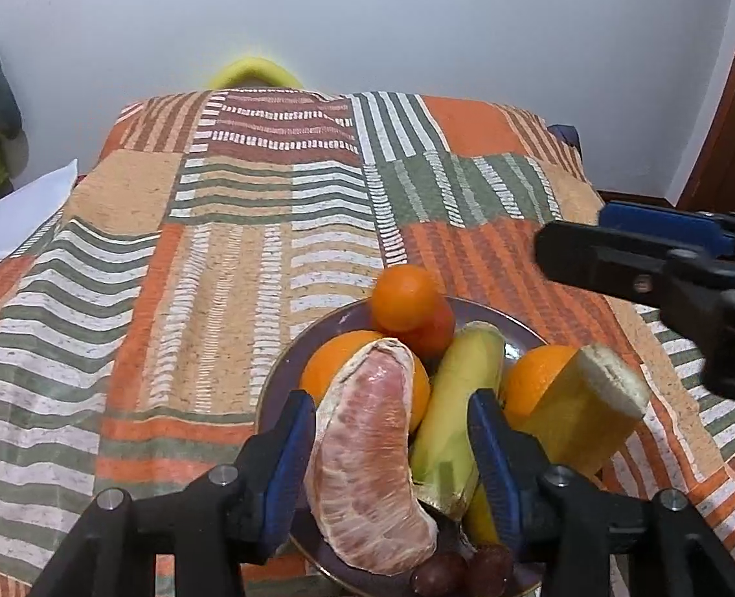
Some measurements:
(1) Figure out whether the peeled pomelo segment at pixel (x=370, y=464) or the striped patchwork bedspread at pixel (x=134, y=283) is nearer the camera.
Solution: the peeled pomelo segment
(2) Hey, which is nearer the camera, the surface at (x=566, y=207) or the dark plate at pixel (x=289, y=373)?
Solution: the dark plate at pixel (x=289, y=373)
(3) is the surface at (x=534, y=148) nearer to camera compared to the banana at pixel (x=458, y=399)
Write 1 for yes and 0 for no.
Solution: 0
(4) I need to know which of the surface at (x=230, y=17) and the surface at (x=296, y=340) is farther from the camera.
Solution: the surface at (x=230, y=17)
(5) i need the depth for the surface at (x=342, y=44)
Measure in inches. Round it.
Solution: 42 inches
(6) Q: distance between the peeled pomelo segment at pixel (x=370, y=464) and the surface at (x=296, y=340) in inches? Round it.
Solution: 4 inches
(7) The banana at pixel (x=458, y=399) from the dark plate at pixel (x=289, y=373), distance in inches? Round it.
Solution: 4 inches
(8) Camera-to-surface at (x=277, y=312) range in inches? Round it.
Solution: 10 inches
